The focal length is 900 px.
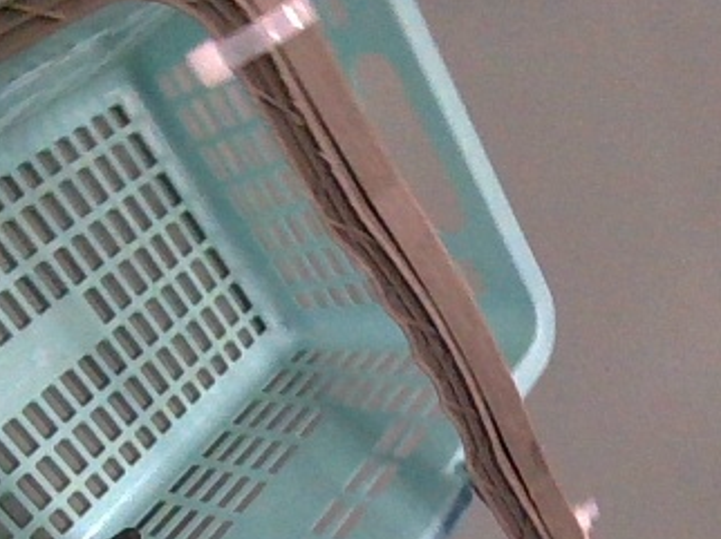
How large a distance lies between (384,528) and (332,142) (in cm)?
26.0

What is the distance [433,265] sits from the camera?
26.1 centimetres

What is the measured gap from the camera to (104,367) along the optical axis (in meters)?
0.513

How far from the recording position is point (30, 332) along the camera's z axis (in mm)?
493

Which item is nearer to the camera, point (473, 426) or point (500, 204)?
point (473, 426)

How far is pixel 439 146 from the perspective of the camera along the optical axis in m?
0.505

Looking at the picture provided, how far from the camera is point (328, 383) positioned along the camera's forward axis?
559 mm

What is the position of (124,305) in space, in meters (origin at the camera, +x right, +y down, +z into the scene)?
(-0.134, 0.022, 0.526)

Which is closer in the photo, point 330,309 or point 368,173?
point 368,173

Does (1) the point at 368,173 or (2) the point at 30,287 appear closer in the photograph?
(1) the point at 368,173

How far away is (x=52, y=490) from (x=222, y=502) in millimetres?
92

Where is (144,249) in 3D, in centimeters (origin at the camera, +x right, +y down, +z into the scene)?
(-12.4, -1.0, 53.7)

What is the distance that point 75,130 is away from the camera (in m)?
0.516

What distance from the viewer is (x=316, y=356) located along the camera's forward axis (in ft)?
1.886

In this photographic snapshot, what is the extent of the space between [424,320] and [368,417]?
10.68 inches

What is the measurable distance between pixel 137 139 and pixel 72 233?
0.069 m

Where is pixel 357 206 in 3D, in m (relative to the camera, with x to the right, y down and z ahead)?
(0.000, -0.017, 0.250)

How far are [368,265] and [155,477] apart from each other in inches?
12.13

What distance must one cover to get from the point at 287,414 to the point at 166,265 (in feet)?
0.376

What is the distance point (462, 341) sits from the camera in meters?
0.268

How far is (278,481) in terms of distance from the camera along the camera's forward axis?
1.675ft
